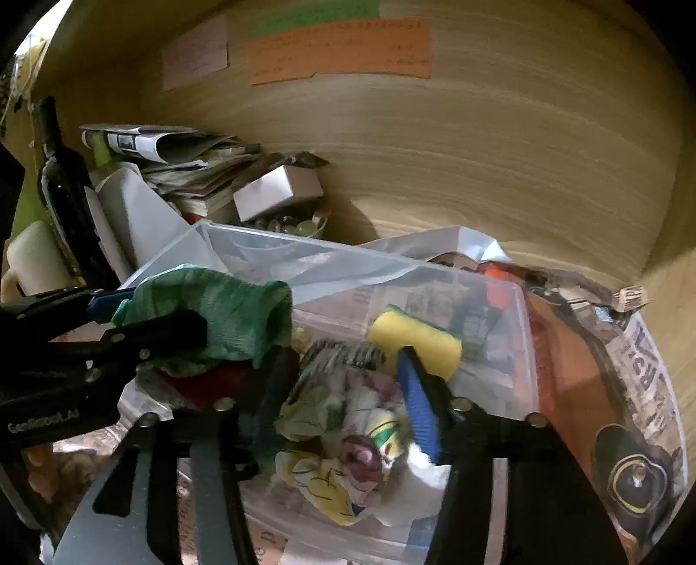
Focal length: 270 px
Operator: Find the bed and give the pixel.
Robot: There isn't a bed in this view.
Operator: the bin seen at column 513, row 348 or pixel column 147, row 448 nearer to camera
Robot: pixel column 147, row 448
Operator: How far is the yellow sponge from where the picture was taken?
Robot: roughly 16.4 cm
